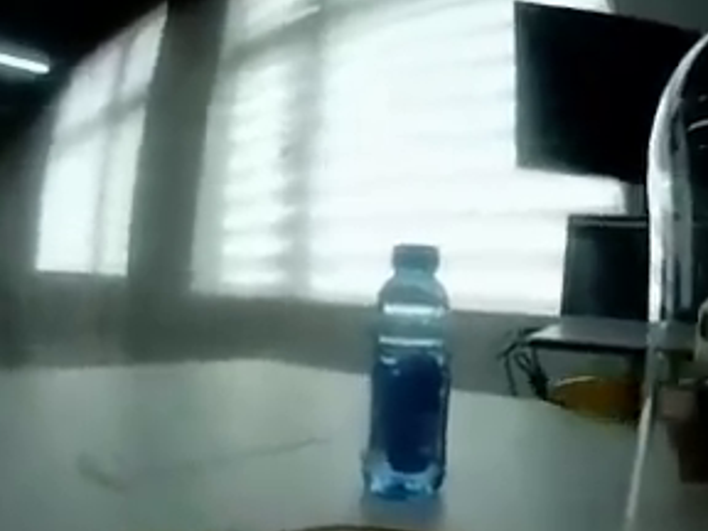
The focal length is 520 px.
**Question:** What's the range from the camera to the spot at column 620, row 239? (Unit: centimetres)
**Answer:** Approx. 100.4 centimetres.

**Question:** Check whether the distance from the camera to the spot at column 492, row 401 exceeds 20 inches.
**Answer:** Yes.

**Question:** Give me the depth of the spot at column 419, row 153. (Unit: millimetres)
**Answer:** Approx. 1651 millimetres.

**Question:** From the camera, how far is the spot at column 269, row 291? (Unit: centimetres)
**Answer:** Approx. 196.9 centimetres.

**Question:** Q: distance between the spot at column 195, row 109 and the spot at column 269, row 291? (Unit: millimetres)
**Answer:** Approx. 1117 millimetres.

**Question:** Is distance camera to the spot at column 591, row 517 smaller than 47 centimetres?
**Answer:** Yes.

